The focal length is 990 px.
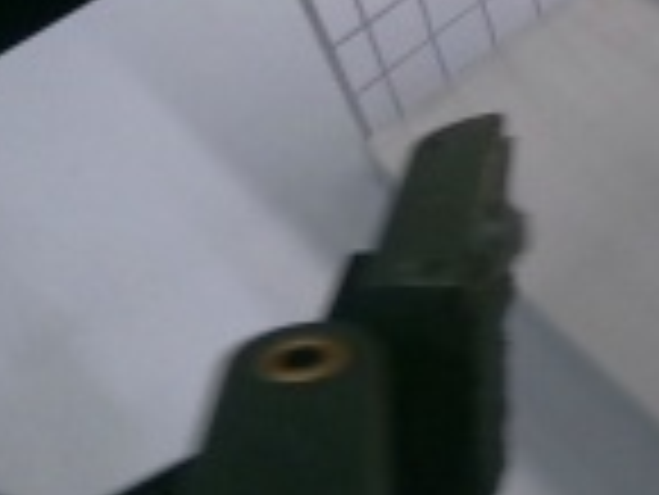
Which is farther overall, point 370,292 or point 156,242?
point 156,242

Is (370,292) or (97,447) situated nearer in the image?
(370,292)

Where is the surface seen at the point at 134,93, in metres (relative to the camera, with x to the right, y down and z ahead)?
(-0.085, -0.071, 0.477)

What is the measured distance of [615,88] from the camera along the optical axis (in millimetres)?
363

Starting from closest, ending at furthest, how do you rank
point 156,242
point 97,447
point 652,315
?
point 652,315 → point 97,447 → point 156,242

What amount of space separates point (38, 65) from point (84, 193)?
0.320 ft

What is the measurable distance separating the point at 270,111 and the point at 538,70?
4.80 inches

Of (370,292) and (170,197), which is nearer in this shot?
(370,292)

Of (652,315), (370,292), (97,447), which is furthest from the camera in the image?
(97,447)

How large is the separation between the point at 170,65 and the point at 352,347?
42.4 centimetres

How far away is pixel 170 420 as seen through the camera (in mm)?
368

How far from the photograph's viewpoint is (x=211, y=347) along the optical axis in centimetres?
37.9

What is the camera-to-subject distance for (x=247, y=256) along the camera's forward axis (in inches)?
15.68

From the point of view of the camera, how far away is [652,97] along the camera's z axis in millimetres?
356

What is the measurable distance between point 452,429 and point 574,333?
0.246 metres

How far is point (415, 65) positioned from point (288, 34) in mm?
71

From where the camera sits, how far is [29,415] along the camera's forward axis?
0.390 metres

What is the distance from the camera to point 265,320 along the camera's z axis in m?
0.378

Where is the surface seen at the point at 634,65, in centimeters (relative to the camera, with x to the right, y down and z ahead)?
(11.7, -7.0, 36.7)

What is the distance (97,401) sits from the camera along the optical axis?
0.383 meters

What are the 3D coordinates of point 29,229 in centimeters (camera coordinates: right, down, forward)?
(-11.8, -0.9, 44.5)

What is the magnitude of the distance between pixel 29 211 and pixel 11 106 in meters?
0.071

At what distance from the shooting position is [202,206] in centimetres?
42.1
